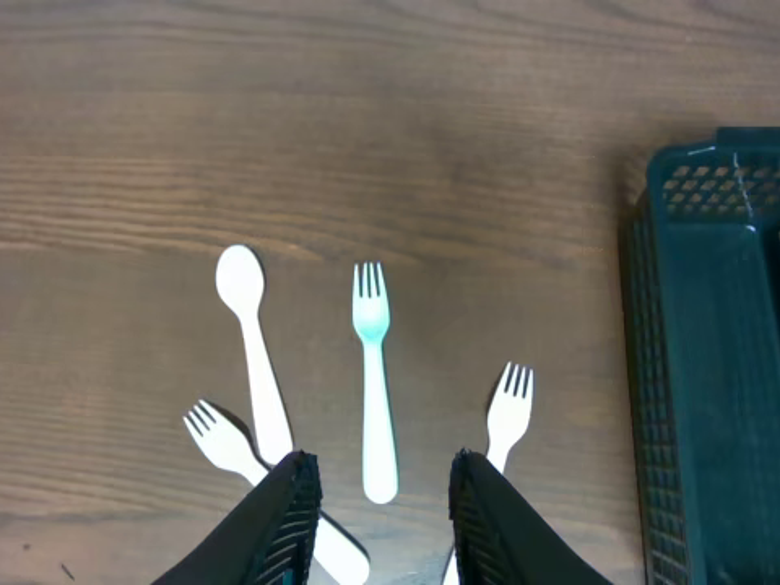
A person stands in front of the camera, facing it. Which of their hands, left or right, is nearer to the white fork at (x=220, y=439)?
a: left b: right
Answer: b
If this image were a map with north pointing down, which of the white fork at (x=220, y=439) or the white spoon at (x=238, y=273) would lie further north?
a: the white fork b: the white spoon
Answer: a
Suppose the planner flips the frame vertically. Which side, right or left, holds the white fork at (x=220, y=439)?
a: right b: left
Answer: b
